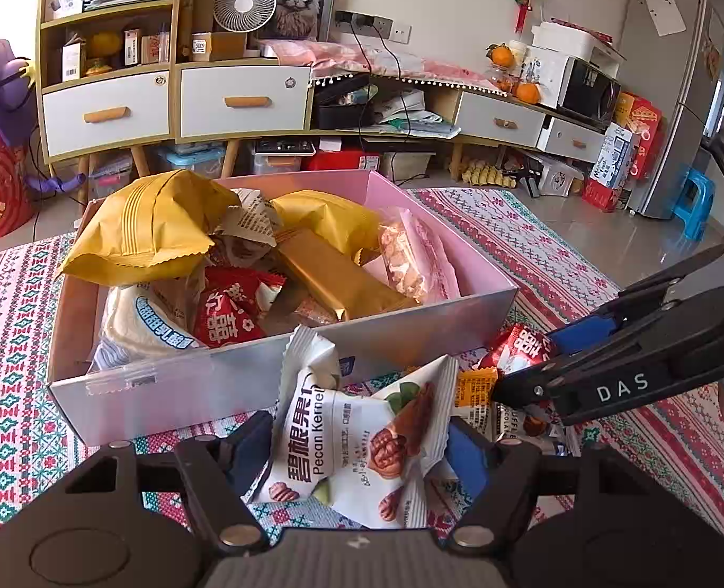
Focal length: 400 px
> From the camera, how far is the microwave at pixel [585, 90]? Use inches. Tell me briefly.
About 55 in.
> Estimate the distance between the camera and the spot at [187, 339]. Use inches. Tell me briefly.
The spot at [187, 339] sits about 6 in away.
> How far back from the lens is the pecan packet at pixel [354, 435]? Use inches. Tell me briefly.
Approximately 5 in.
> Please tell me the depth of the wooden cabinet at pixel [110, 112] as seen from the camera. Use inches. Tell me briefly.
I'd say 32 in.
> The small white fan at pixel [242, 5] or the spot at [324, 135]: which one is farther away from the camera? Tell me briefly.
The spot at [324, 135] is deeper.
> what depth is the spot at [217, 496] at
Use inches. Tell me briefly.
It's roughly 3 in from the lens.
> Estimate the distance that separates the wooden cabinet at pixel [110, 112] and the microwave at pixel [585, 90]. Use inches. Tell me briefly.
Roughly 71 in.
